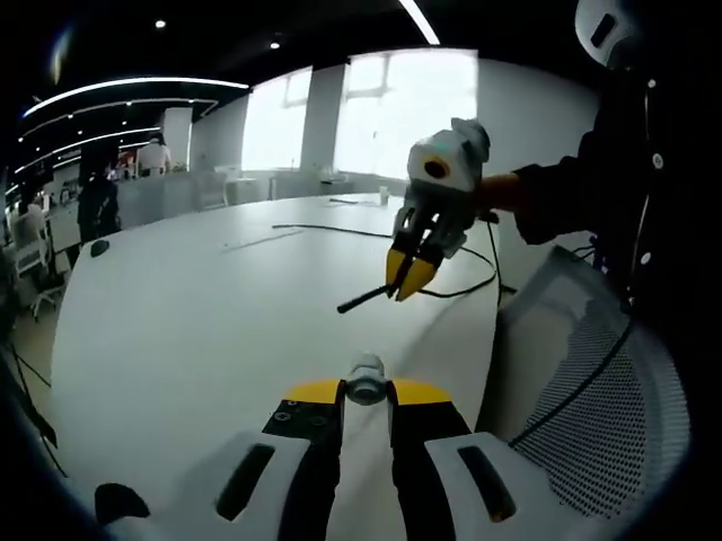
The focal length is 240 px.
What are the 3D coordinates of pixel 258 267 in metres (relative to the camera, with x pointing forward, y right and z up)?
(0.450, -0.215, 0.011)

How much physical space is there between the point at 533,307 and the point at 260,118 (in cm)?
478.3

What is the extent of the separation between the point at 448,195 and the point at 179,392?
353mm

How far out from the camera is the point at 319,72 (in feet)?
8.438

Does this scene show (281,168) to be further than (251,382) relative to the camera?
Yes

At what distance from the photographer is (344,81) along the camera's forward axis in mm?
2474

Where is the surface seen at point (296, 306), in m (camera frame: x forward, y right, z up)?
(0.346, -0.104, -0.050)

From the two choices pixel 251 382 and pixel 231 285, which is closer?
pixel 251 382

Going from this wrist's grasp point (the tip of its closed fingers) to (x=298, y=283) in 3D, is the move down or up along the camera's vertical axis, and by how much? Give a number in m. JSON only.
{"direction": "up", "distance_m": 0.040}

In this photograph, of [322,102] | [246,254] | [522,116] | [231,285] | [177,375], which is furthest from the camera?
[322,102]

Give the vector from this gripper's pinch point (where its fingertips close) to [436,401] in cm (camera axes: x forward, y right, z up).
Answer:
(-3.3, 2.5, 0.7)

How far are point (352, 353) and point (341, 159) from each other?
10.446ft

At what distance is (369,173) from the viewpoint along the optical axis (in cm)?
283.3

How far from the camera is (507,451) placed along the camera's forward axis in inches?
1.79

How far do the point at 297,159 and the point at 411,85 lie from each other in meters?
2.012

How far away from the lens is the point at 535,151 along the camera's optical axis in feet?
5.571

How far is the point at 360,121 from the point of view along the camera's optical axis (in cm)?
264.1

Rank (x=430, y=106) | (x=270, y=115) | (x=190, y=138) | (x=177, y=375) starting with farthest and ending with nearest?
(x=190, y=138) → (x=270, y=115) → (x=430, y=106) → (x=177, y=375)

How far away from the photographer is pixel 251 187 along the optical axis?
3301mm

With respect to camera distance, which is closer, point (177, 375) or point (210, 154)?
point (177, 375)

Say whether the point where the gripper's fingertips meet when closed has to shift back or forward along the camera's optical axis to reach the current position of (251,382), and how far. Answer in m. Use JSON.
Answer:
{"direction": "forward", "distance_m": 0.088}

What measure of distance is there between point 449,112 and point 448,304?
8.505 feet

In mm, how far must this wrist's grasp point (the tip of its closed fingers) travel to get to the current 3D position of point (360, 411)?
106

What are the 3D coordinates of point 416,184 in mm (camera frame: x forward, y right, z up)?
(249, 57, 99)

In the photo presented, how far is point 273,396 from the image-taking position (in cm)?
19.5

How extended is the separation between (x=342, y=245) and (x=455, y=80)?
8.648 ft

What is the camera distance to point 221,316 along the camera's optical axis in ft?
0.954
